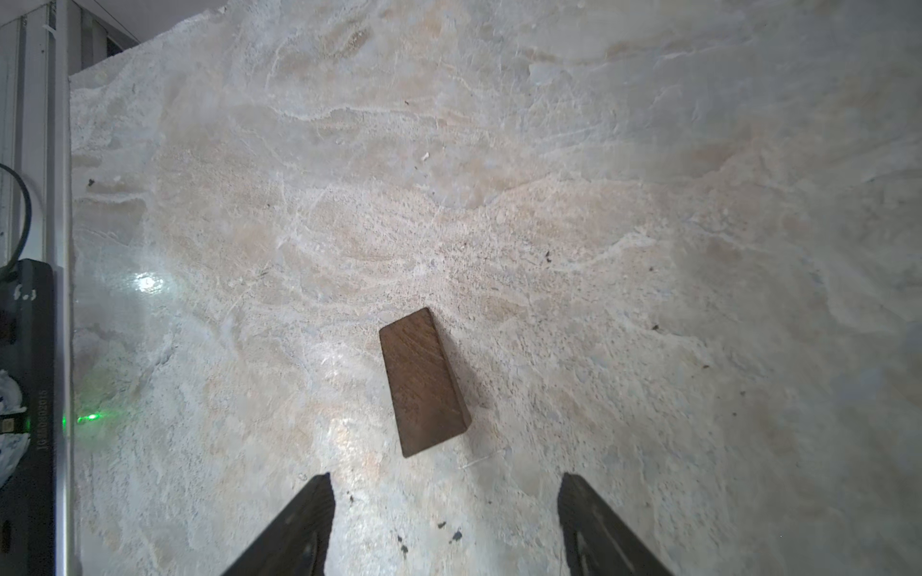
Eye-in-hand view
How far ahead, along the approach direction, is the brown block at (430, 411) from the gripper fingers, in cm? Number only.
4.7

